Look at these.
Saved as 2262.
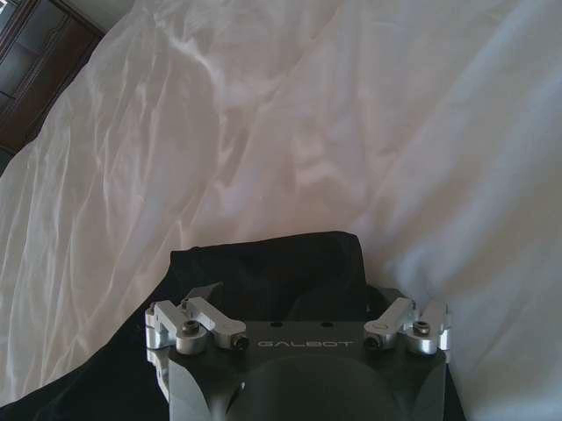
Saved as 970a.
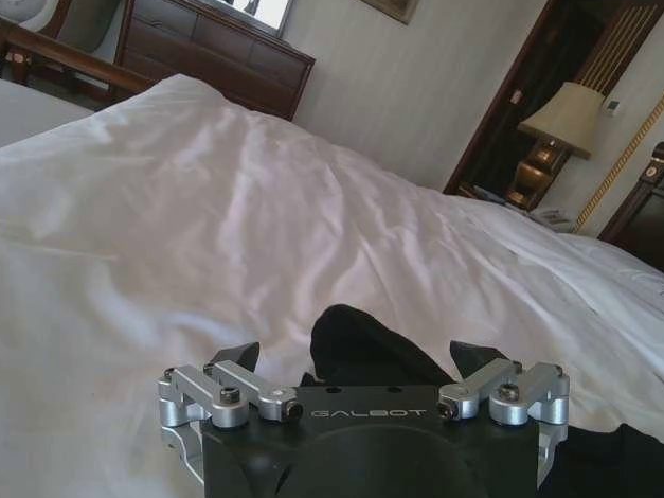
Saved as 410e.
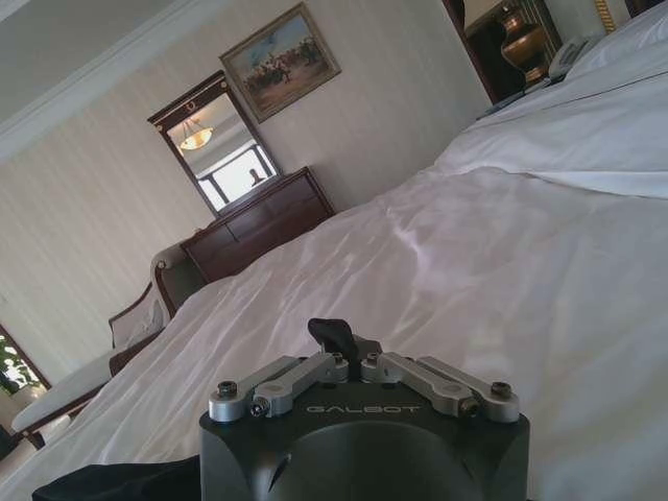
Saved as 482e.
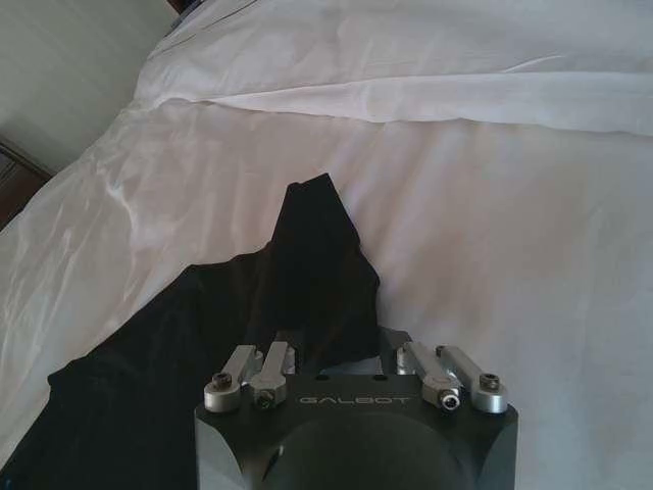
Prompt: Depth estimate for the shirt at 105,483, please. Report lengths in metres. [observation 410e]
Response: 0.400 metres.

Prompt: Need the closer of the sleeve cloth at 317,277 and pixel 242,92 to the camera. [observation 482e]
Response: The sleeve cloth at 317,277.

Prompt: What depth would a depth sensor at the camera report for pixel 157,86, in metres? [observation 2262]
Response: 0.636 metres.

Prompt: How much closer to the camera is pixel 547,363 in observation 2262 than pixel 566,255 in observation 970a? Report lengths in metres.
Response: 0.955 metres.

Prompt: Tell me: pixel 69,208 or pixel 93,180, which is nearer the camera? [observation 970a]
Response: Pixel 69,208.

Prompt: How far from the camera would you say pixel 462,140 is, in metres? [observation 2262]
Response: 0.222 metres.

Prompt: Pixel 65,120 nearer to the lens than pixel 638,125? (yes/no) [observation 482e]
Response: No.

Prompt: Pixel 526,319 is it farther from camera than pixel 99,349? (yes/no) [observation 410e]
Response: No.

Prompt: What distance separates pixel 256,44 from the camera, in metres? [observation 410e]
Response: 3.226 metres.

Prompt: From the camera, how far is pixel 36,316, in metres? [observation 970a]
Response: 0.254 metres.

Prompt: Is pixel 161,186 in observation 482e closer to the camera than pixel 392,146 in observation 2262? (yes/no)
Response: No.

